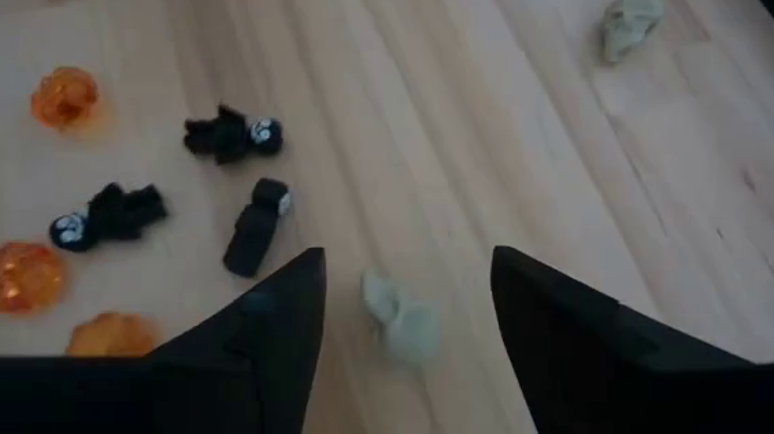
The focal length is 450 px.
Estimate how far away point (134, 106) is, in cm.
16.9
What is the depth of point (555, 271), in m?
0.09
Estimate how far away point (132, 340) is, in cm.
13.6
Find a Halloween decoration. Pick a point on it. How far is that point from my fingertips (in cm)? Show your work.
Where the fingertips would meet: pixel (408, 266), depth ≈ 10.9 cm
Halloween decoration: pixel (270, 196), depth ≈ 15.3 cm
Forward = object depth - fingertip depth = 15.3 - 10.9 = 4.4 cm
Right of the fingertips ≈ -4.3 cm
Down from the fingertips ≈ -1.6 cm
Distance = √(forward² + right² + down²) = √(4.4² + (-4.3)² + (-1.6)²) = 6.4 cm
